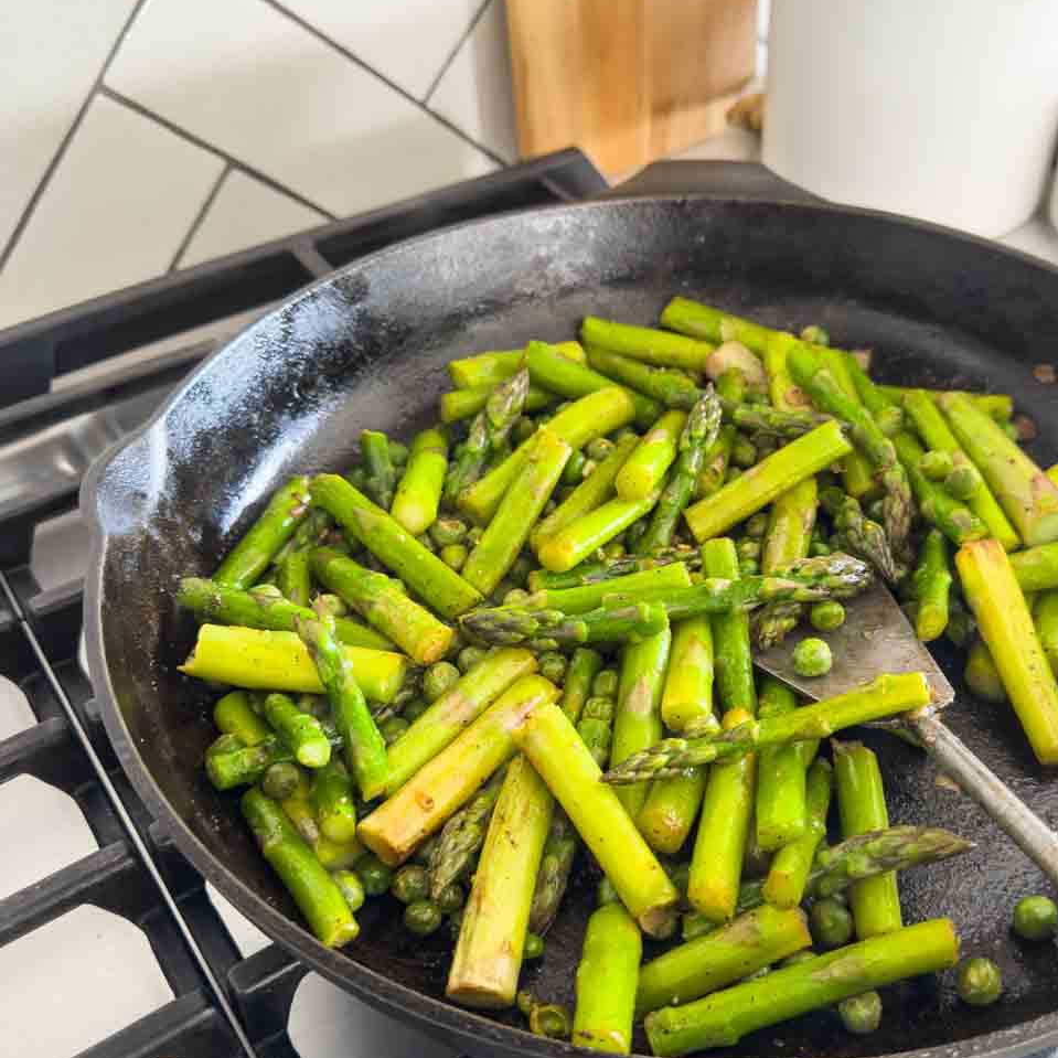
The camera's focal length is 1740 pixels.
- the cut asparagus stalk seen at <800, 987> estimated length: 6.0 cm.
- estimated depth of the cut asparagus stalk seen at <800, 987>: 31.8 cm.
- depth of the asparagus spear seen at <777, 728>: 35.7 cm.
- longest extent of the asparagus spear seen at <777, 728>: 6.8 cm.
